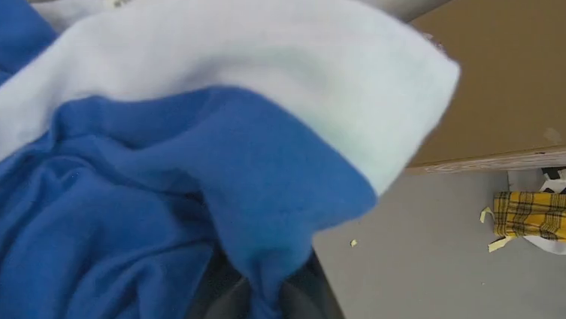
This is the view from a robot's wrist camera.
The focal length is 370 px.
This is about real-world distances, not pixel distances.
**Question:** How much is the distance from the spot at pixel (416, 244) to the spot at pixel (565, 60)?
**Answer:** Somewhere around 42.8 cm.

**Question:** Find out if the spot at pixel (433, 265) is farther than 200 cm from the camera
Yes or no?
**Answer:** No.

**Question:** What's the as-the-crow-flies distance from the spot at pixel (555, 62) to the spot at pixel (414, 232)?
**Answer:** Roughly 40.2 cm.

**Question:** what depth is the spot at pixel (543, 140) at
**Answer:** Its depth is about 43.1 cm.

**Question:** Is the distance from the camera to the spot at pixel (416, 244) smaller than the distance from the camera to the spot at pixel (485, 92)? Yes or no?
**Answer:** No.

**Question:** Now determine: the spot at pixel (414, 232) or the spot at pixel (565, 60), which is farther from the camera?
**Answer:** My answer is the spot at pixel (414, 232).

**Question:** Camera distance of the spot at pixel (555, 62)?
**Answer:** The camera is 44.0 cm from the spot at pixel (555, 62).

**Question:** distance the spot at pixel (543, 140) and the spot at pixel (485, 92)
**Answer:** Close to 10.3 cm.

